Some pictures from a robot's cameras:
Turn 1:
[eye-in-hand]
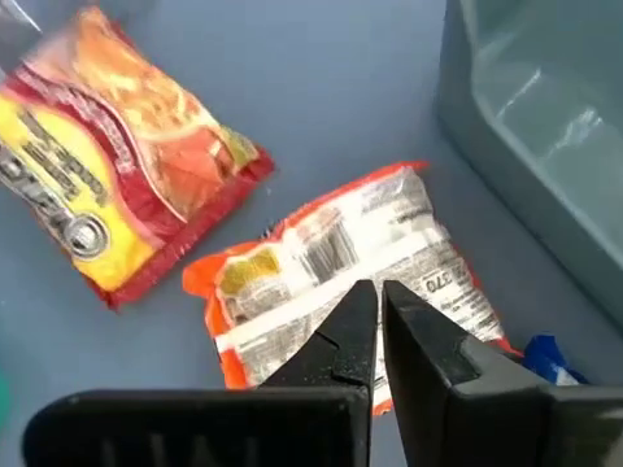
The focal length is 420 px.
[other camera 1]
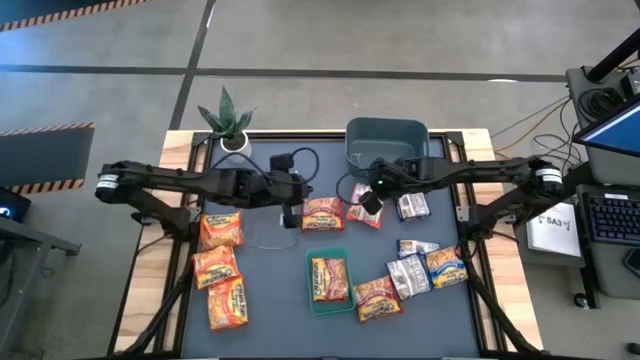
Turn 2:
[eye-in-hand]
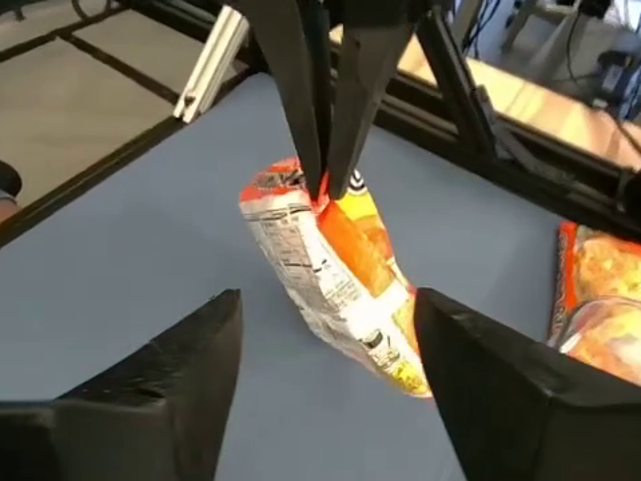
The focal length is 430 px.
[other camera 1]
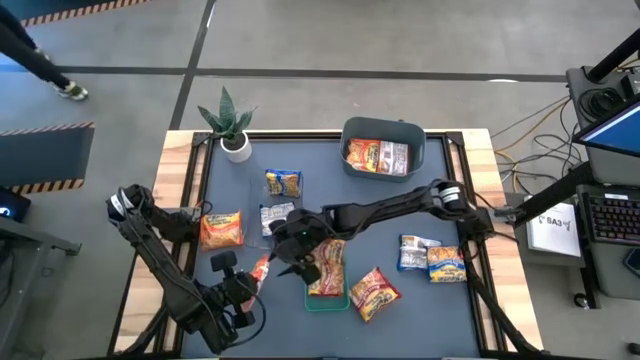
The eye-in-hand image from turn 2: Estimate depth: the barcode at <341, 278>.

6.2 in

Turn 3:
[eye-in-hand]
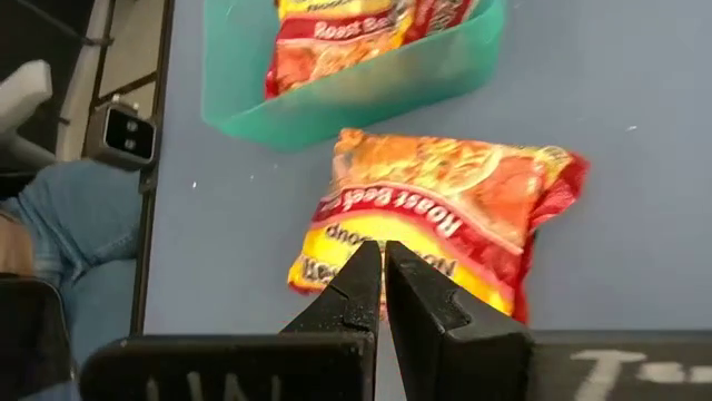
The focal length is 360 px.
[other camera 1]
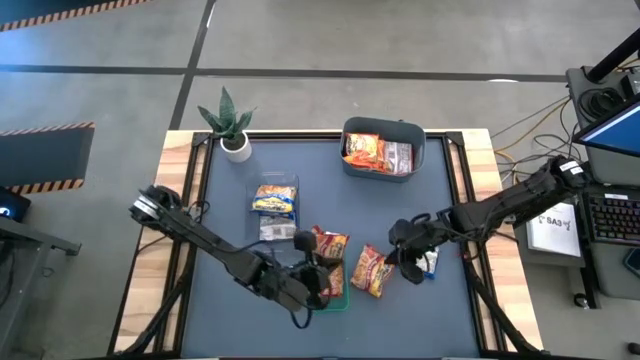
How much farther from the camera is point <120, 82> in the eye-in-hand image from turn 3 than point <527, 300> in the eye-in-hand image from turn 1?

73.7 in

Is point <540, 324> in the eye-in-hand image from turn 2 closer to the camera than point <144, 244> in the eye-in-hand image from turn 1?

No

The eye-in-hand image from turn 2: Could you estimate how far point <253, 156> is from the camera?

14.1 in

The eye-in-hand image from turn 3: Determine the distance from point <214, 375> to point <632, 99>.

9.0 in

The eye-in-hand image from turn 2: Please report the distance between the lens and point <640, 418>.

1.9 in

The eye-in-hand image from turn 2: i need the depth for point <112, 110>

68.0 in

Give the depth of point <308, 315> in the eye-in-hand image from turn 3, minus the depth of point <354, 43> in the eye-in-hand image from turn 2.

-2.6 in

